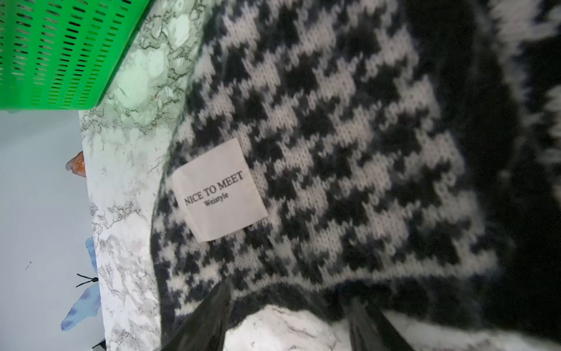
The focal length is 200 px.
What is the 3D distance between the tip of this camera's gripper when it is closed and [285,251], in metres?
0.020

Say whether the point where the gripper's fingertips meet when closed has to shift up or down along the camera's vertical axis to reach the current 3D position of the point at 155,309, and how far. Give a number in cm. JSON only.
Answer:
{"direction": "down", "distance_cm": 7.6}

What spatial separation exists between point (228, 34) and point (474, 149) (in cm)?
13.1

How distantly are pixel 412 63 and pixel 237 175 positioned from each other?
0.322ft

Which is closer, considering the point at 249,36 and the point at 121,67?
the point at 249,36

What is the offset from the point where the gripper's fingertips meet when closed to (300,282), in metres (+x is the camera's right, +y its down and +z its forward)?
(0.009, 0.002, 0.012)

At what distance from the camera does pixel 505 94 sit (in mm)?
62

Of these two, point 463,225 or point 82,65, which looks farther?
point 82,65

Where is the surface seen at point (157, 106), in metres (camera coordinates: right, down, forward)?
(-0.115, -0.062, 0.179)

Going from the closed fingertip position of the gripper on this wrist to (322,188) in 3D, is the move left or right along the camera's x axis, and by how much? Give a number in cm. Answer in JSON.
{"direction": "right", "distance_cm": 1.9}

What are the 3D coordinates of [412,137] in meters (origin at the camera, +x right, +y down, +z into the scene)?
(0.050, -0.015, 0.076)

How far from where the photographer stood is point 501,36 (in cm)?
6.2

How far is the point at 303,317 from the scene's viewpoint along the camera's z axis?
4.25 inches

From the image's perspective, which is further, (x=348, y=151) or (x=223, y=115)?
(x=223, y=115)

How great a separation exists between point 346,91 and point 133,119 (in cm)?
22.2

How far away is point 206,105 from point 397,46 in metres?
0.111

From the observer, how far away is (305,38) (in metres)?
0.092

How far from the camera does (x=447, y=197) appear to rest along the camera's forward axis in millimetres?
72

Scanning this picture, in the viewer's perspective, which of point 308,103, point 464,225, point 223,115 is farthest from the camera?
point 223,115

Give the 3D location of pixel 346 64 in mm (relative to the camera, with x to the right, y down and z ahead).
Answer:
(27, -46, 85)

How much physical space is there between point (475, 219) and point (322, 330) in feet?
0.279

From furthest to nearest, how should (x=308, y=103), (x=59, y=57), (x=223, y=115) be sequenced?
(x=59, y=57), (x=223, y=115), (x=308, y=103)

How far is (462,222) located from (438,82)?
4.8cm

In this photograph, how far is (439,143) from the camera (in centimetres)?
7.2

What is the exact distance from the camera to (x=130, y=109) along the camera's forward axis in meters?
0.209

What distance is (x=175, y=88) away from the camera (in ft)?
0.533

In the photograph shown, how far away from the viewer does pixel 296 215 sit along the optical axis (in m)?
0.106
